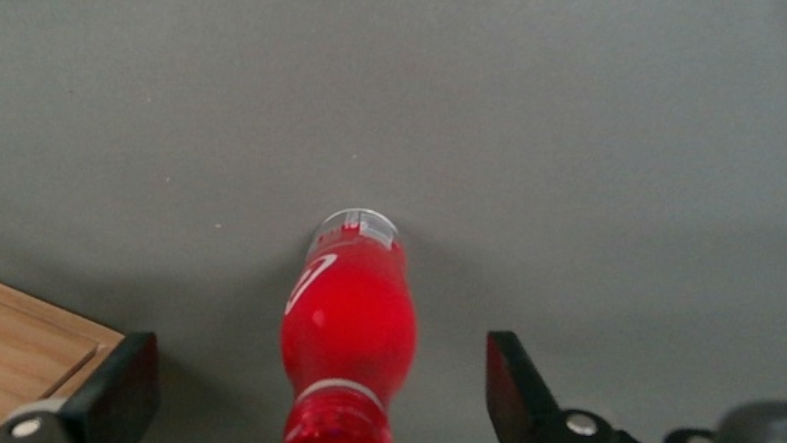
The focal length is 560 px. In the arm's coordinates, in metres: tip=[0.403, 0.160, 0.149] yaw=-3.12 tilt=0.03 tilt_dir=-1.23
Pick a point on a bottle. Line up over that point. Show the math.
Bottle: at (347, 322)
Going straight down, the gripper lands at: (325, 291)
Gap right in the image ≈ 0.009 m
Gap up in the image ≈ -0.006 m
Image right, in the arm's axes = (cos(yaw), sin(yaw)) = (cos(-3.12), sin(-3.12)) = (-1.000, -0.022)
Image up, in the arm's axes = (-sin(yaw), cos(yaw)) = (0.022, -1.000)
Move = gap right × image right + gap up × image up = 0.009 × (-1.000, -0.022) + (-0.006) × (0.022, -1.000) = (-0.009, 0.006) m
New position = tip + move = (0.403, 0.160) + (-0.009, 0.006) = (0.394, 0.166) m
Distance to move = √((-0.009)² + 0.006²) = 0.011 m
Lined up already (within 0.02 m)? 0.011 < 0.02, so yes
